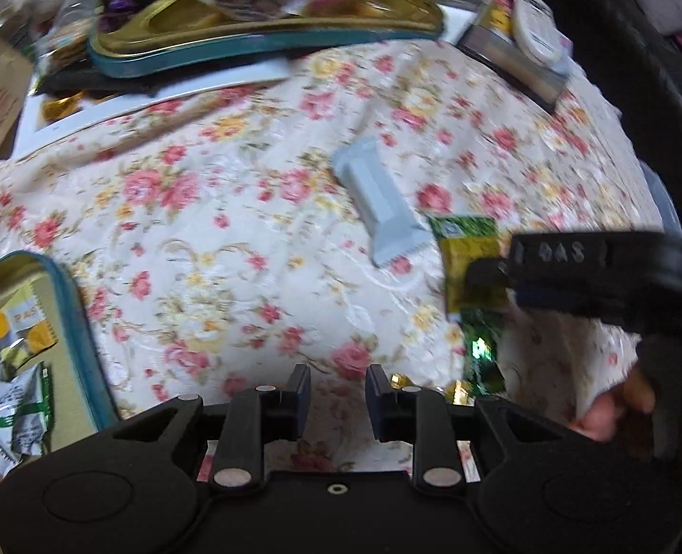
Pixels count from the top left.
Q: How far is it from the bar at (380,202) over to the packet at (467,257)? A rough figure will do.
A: 7 cm
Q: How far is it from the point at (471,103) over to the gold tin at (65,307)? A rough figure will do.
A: 33 cm
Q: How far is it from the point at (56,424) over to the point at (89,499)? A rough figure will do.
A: 19 cm
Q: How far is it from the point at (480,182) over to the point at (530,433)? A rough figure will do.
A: 22 cm
